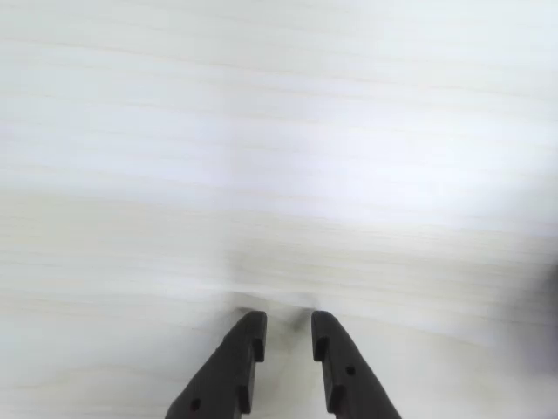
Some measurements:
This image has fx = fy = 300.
Q1. At what distance from the camera does the spot at (x=377, y=186) appear?
A1. 0.127 m, roughly.

Q2. Tell me how far into the scene the spot at (x=381, y=127) sits, measured from the camera.
A2. I'd estimate 0.126 m.

Q3. does the spot at (x=276, y=314) sit further than 0.08 m away from the lens
True or false?
A3. True.

Q4. What's the spatial distance between the spot at (x=143, y=137) and the spot at (x=174, y=322)?
A4. Roughly 0.079 m.

Q5. Give the depth of the spot at (x=39, y=112) relative to the camera.
A5. Estimated at 0.125 m.

